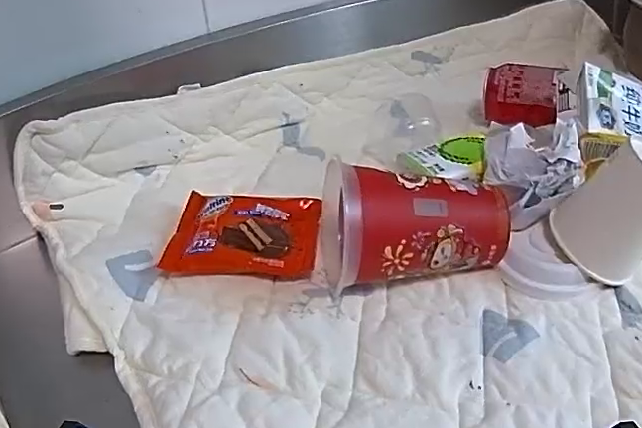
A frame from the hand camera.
> One statement says the white paper cup at (617, 214) is right of the image centre; another says it is left. Which should be accepted, the first or the second?
the first
> Starting your eye at the red tube can at (418, 233) in the image and moving it to the white paper cup at (617, 214), does your gaze move left or right?
right
> In a per-half count of items, which half's total, right or left, does the milk carton at (625, 106) not add to?
left
> In Hebrew reading order, which of the small red can at (523, 93) or the orange snack wrapper at (238, 235) would be read first?
the small red can
